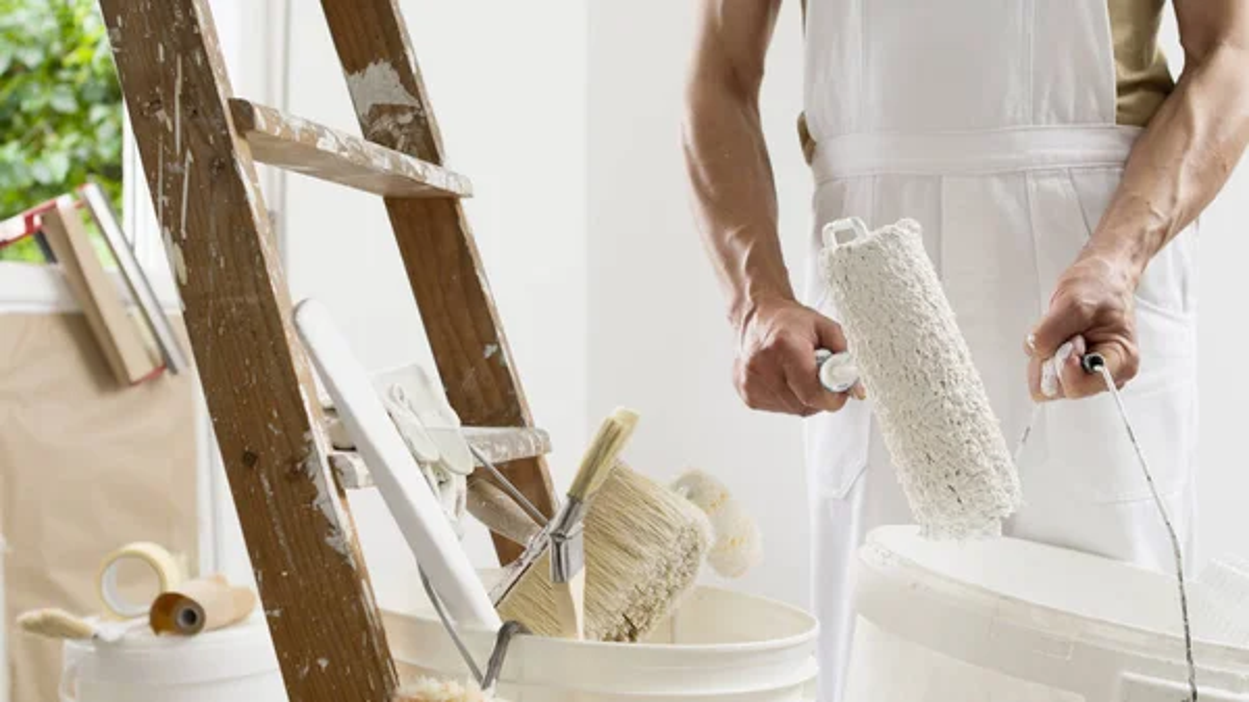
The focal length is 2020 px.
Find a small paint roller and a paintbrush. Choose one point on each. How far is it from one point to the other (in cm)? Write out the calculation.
Small paint roller: at (921, 378), depth ≈ 152.3 cm
Paintbrush: at (575, 517), depth ≈ 156.5 cm
Gap in the image plane ≈ 28.3 cm
Depth gap = 156.5 − 152.3 = 4.2 cm
Distance = √(gap in the image plane² + depth gap²) = √(28.3² + 4.2²) = 28.6 cm
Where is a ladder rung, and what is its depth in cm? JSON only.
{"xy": [340, 157], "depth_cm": 154.7}
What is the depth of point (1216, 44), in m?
1.990
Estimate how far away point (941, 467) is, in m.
1.536
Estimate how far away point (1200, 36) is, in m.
2.013
